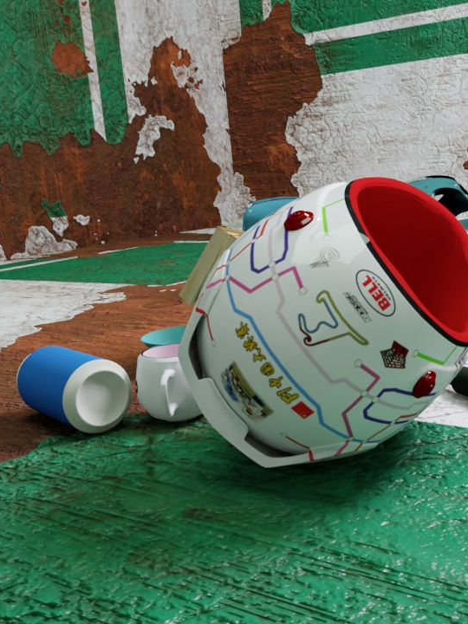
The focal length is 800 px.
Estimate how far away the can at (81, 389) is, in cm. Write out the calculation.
Endpoints: (22, 361), (127, 410)
True size ≈ 12.9 cm
Apparent size = √((127 − 22)² + (410 − 361)²) = 116 px
Depth = focal length × true size / apparent size = 800 × 12.9 / 116 = 89.0 cm
